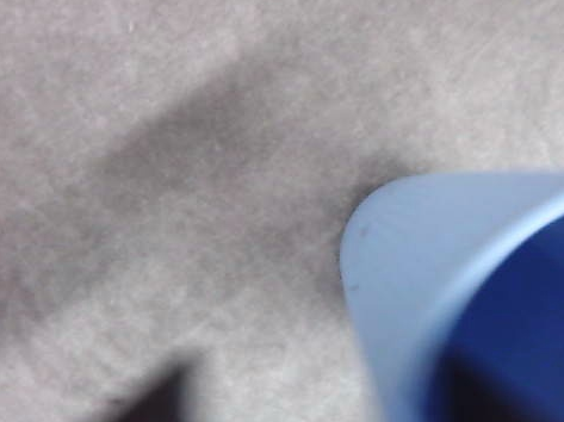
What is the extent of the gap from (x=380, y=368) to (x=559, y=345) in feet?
0.214

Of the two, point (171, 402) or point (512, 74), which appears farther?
point (512, 74)

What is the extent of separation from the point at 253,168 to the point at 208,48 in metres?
0.040

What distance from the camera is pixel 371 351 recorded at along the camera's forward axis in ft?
0.393

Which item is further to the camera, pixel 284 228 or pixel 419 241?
pixel 284 228

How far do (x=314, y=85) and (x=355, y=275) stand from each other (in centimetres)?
7.0

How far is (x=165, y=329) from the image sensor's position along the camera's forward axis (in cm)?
18.0

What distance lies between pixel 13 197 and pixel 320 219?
0.095 m

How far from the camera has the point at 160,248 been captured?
0.178 metres

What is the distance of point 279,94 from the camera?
0.593ft

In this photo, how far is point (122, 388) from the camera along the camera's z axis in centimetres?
18.0

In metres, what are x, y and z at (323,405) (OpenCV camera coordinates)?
(0.015, 0.071, 0.195)

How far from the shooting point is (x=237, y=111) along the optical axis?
178mm

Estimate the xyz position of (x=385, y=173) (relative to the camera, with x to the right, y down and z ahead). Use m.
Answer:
(0.037, -0.013, 0.191)

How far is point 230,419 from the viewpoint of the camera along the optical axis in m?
0.188

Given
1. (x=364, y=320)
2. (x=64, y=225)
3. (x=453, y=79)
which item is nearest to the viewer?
(x=364, y=320)

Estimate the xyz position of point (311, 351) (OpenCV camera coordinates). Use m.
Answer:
(0.011, 0.050, 0.192)

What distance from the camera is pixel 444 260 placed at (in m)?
0.099

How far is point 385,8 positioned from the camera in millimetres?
185

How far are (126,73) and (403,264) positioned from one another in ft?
0.348

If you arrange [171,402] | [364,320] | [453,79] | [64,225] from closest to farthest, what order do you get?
[171,402], [364,320], [64,225], [453,79]

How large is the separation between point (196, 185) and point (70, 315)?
0.056 meters

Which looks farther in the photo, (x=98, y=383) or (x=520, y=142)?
(x=520, y=142)
